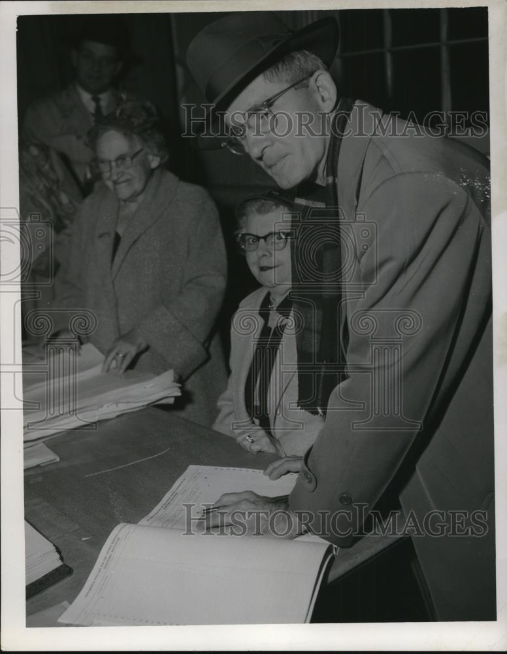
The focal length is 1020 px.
Question: Not the pixel distance, the real one: how far is the plaid scarf @ (319, 286) from the bound book @ (200, 564)? Round it.
Answer: roughly 52 cm

